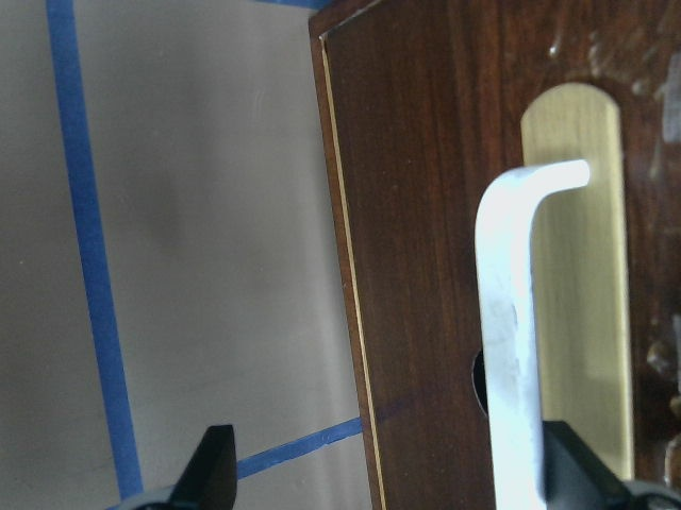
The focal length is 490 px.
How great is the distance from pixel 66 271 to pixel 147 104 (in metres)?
0.083

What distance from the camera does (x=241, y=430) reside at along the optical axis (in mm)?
258

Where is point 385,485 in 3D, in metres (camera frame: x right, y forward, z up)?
(0.024, 0.277, -0.128)

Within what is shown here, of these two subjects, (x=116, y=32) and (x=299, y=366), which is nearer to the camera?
(x=116, y=32)

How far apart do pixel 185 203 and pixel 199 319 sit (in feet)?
0.187

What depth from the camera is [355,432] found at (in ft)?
0.972

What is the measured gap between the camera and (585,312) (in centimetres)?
14.2

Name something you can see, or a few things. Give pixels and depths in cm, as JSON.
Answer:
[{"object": "bent white handle", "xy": [509, 319], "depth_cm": 12.9}, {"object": "gold plate", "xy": [579, 265], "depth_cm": 14.1}, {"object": "drawer", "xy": [425, 213], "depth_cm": 20.7}]

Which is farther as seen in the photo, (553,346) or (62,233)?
(62,233)

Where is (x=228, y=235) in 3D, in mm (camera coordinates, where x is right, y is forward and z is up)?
(-58, 249, 11)

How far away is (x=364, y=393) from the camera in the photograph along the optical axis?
279 millimetres

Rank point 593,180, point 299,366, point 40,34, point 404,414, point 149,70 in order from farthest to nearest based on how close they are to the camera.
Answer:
1. point 299,366
2. point 404,414
3. point 149,70
4. point 40,34
5. point 593,180

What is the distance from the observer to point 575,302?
5.69 inches

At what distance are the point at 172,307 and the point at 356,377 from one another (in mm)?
110

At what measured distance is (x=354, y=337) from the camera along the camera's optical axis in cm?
27.7

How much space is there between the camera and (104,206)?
0.218 m

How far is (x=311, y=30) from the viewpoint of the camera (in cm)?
26.2

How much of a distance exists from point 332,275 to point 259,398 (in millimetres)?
78
